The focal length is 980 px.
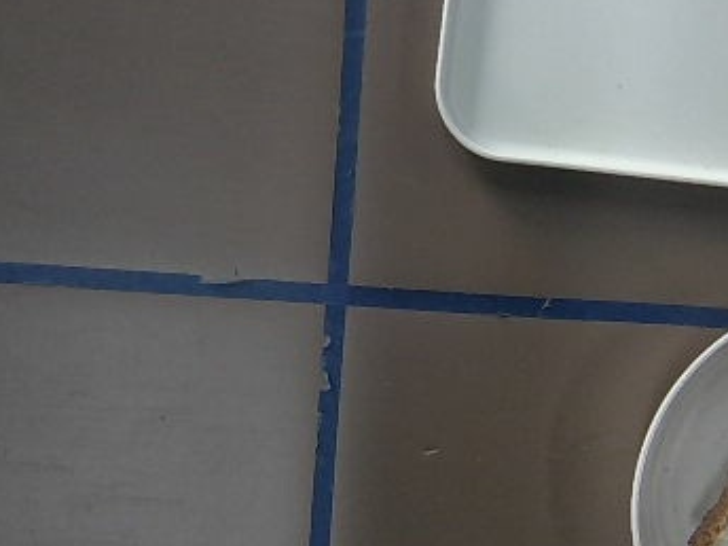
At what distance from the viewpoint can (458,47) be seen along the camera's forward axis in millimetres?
460

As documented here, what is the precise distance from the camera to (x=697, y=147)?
46.4 cm

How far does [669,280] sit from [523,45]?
13.2cm

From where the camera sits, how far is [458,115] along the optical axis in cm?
46.0

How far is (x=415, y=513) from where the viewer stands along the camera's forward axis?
1.550 ft

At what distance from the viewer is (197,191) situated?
46.3cm

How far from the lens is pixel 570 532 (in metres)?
0.475

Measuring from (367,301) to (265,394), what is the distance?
0.216 ft

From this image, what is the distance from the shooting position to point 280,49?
46.1 cm

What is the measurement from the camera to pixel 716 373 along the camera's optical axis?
462 millimetres

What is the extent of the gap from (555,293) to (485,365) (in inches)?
1.90

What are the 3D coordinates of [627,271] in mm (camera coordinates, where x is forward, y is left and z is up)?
(469, -127, 0)

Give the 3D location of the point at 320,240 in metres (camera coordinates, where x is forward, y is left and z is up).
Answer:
(0.465, 0.020, 0.015)

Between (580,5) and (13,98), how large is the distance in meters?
0.264

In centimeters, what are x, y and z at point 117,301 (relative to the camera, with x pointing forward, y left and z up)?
(46.5, 11.5, -1.4)

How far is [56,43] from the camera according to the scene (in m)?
0.459

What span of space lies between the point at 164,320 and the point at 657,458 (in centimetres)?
24.3

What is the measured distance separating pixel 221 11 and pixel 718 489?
0.331 metres
